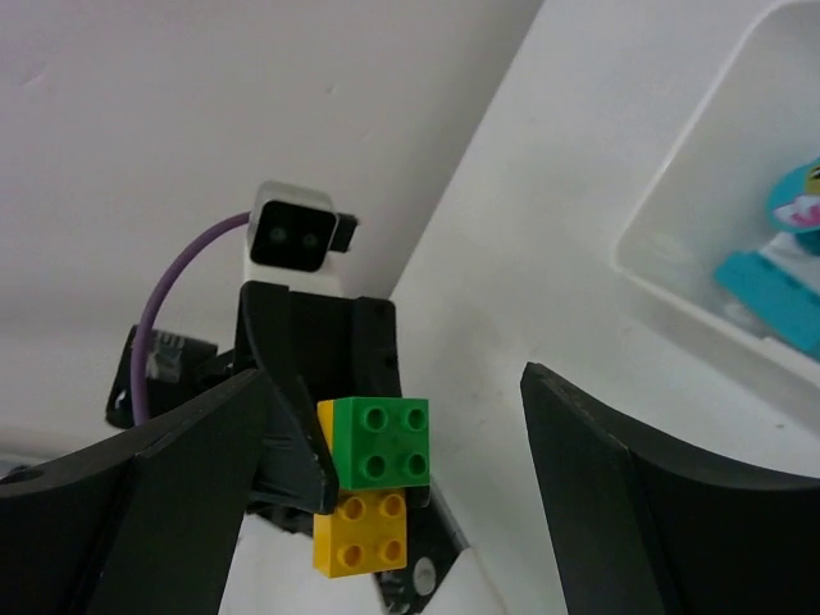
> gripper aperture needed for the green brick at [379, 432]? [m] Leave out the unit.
0.034
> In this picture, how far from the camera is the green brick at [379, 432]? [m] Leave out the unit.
0.178
